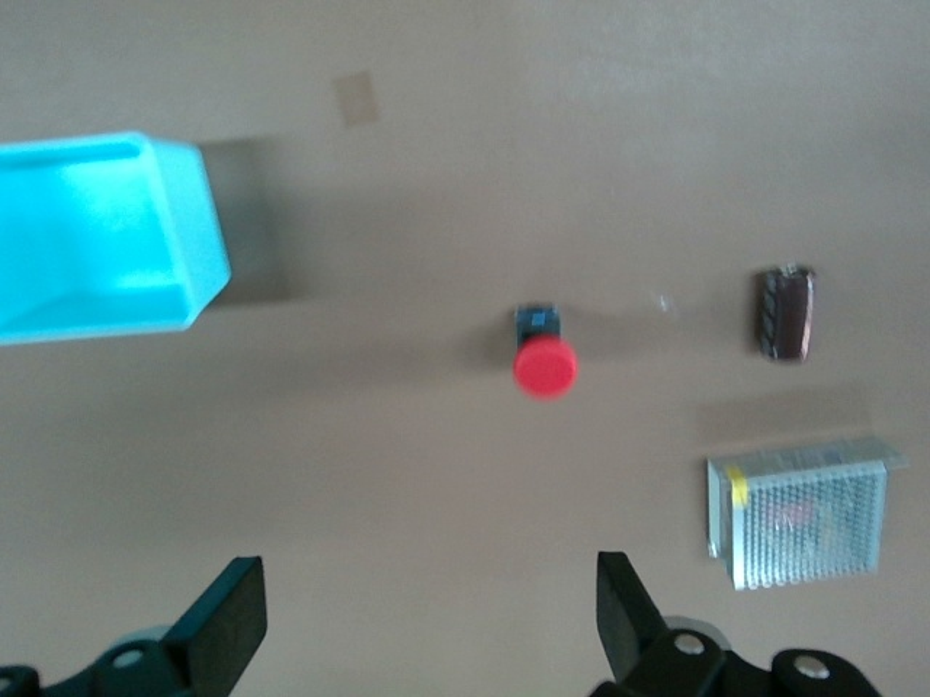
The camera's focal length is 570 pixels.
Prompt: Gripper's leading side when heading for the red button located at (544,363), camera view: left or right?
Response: right

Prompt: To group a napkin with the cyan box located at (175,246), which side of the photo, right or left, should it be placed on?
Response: left

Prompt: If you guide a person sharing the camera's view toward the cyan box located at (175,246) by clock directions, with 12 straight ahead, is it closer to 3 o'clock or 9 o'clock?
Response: 9 o'clock

